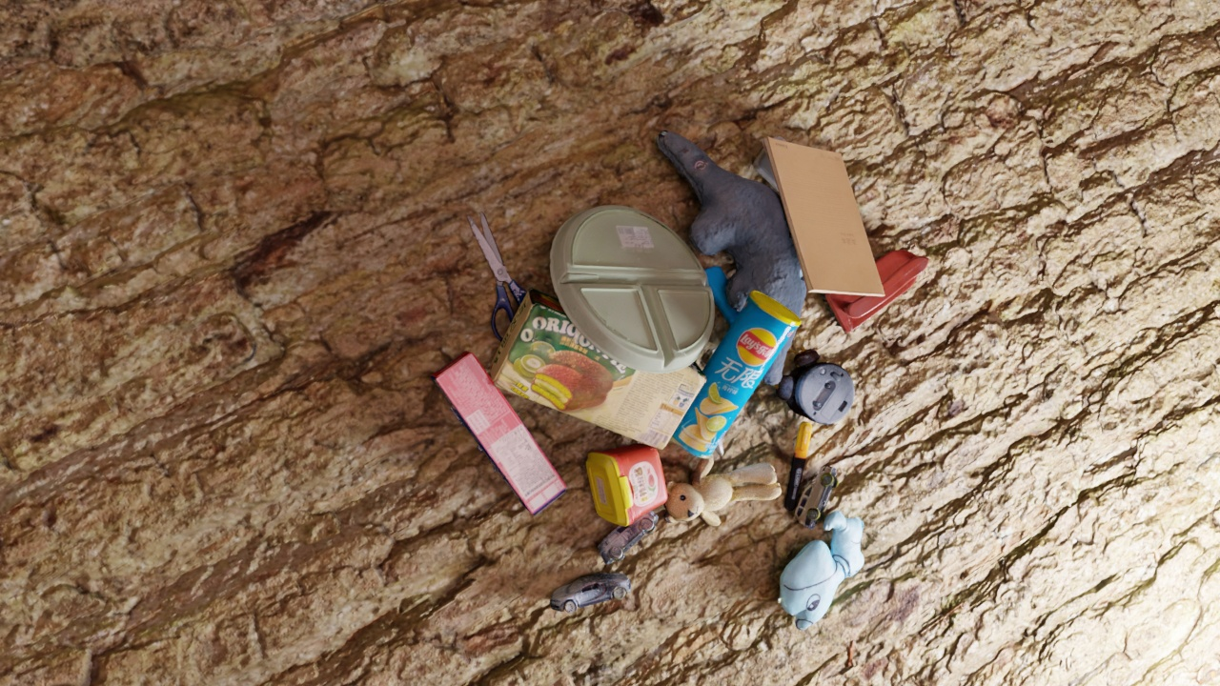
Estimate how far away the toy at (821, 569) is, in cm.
119.0
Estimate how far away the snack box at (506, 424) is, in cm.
105.7
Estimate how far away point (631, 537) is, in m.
1.101
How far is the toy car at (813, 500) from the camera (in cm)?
118.8
